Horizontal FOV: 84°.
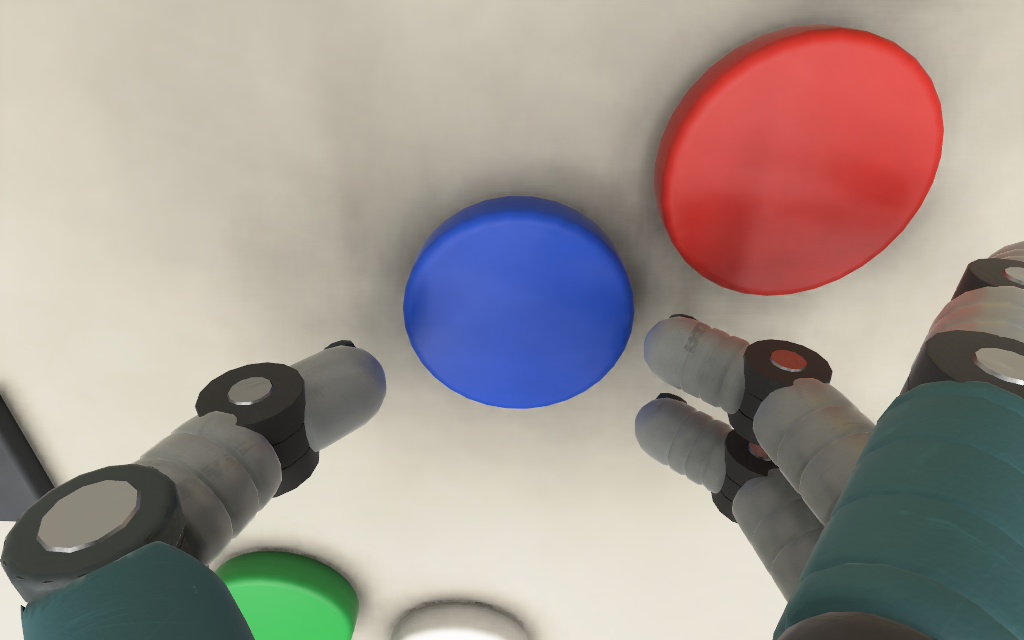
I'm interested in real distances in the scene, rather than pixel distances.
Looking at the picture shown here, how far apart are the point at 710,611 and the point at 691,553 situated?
0.130 ft

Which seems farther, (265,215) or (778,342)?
(265,215)

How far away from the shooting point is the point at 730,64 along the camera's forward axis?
11.7 centimetres

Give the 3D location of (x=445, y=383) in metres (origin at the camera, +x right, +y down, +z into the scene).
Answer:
(-0.018, 0.017, 0.157)

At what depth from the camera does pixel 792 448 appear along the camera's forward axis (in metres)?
0.099

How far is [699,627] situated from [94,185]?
0.265 meters

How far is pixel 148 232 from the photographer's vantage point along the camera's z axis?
15.0 cm

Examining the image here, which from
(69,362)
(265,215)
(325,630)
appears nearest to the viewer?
(265,215)

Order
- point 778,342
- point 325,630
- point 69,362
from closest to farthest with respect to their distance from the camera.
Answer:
point 778,342
point 69,362
point 325,630

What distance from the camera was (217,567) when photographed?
0.225 meters

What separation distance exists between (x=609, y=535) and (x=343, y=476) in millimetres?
98

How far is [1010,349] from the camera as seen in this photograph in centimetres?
7.4

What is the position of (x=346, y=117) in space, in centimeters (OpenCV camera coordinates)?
(-3.9, -4.7, 13.3)

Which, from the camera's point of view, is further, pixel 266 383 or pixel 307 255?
pixel 307 255

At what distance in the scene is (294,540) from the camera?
21.5 centimetres

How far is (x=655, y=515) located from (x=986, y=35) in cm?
16.2

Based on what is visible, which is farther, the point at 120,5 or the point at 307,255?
the point at 307,255

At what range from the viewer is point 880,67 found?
113 millimetres

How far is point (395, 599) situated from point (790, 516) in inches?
7.03

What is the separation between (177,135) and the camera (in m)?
0.136

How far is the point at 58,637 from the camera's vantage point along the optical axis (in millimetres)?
73

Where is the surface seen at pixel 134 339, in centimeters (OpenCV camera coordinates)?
(-11.1, 0.6, 16.8)

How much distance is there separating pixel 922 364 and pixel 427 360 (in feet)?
0.359
